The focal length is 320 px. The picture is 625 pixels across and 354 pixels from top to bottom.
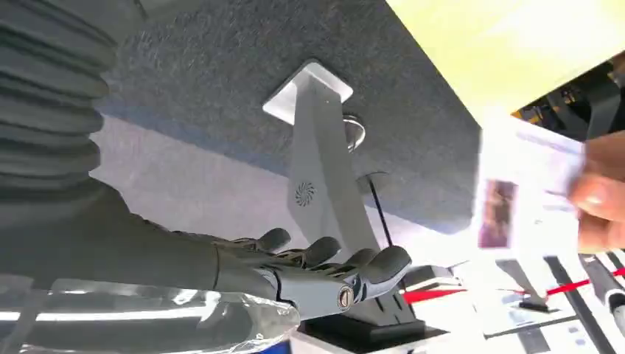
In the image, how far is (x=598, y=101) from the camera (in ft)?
2.19

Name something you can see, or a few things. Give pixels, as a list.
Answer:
- card [519, 195]
